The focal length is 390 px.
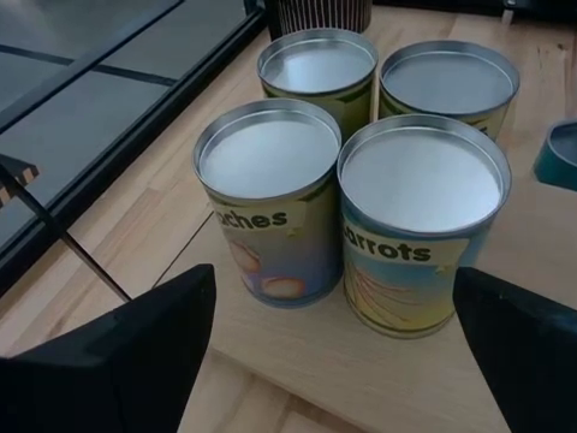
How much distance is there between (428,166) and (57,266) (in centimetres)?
31.4

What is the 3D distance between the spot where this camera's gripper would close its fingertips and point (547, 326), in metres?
0.051

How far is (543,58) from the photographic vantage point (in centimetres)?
43.5

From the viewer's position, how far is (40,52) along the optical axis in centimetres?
279.8

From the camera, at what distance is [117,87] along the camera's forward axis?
2.311m

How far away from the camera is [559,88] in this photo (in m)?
0.398

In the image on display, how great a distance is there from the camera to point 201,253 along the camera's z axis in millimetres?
270

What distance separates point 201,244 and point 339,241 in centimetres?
11.4

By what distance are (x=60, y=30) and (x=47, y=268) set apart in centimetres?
333.8

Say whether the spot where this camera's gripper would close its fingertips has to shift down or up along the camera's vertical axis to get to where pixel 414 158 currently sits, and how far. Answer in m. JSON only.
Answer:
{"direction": "up", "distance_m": 0.045}

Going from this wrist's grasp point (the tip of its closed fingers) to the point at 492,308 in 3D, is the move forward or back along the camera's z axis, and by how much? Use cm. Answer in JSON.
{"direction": "back", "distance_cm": 2.2}

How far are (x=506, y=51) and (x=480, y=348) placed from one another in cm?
47.9

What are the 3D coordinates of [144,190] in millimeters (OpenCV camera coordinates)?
(-137, -25, 380)

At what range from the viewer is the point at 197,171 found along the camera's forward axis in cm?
17.1

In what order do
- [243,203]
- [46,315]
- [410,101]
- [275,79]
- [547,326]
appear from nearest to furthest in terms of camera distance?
[547,326] < [243,203] < [410,101] < [275,79] < [46,315]

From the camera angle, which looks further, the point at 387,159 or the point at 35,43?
the point at 35,43

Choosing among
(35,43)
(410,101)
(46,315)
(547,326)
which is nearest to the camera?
(547,326)

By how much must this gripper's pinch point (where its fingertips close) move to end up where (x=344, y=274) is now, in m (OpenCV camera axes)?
(0.016, 0.013, 0.111)

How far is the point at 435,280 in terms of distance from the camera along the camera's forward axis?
0.161 m

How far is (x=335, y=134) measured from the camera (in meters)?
0.178

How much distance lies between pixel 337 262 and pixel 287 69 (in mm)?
111

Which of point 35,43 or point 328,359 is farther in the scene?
point 35,43

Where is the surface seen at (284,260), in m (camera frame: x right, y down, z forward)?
(-0.002, 0.022, 0.193)

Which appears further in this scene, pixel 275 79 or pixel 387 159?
pixel 275 79

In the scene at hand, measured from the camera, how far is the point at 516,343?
79 mm

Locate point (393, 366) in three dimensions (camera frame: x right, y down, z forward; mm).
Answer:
(57, 80, 205)

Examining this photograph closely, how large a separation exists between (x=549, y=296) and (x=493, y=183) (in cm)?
11.5
